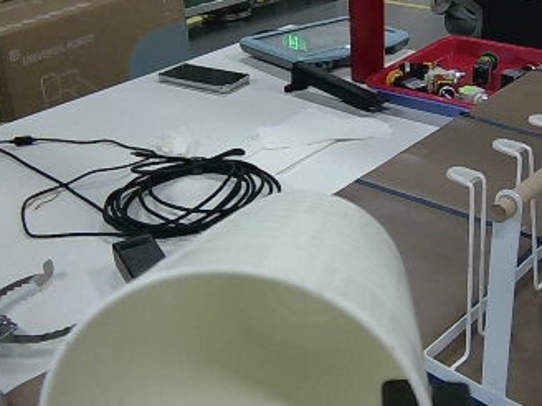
So how far away from us is the spot at pixel 303,50 in this picture? No need to be exact.
59 inches
From the camera, how far is the spot at pixel 27,337? No need to be exact.
31 inches
Along the viewing direction, how far away is the spot at pixel 534,84? No need to be exact.
45 inches
the spot at pixel 27,174 vs the spot at pixel 228,370, which is further away
the spot at pixel 27,174
Estimate the distance that separates the spot at pixel 334,324 and the spot at pixel 303,50. No need to be exact.
52 inches
What distance separates the spot at pixel 334,324 from the camera? No need to be exact.
9 inches
Say how far the spot at pixel 27,174 is from the spot at pixel 27,337. No need to be exact.
16 inches
is the camera less than 20 inches away from the spot at pixel 190,355
(yes/no)
yes
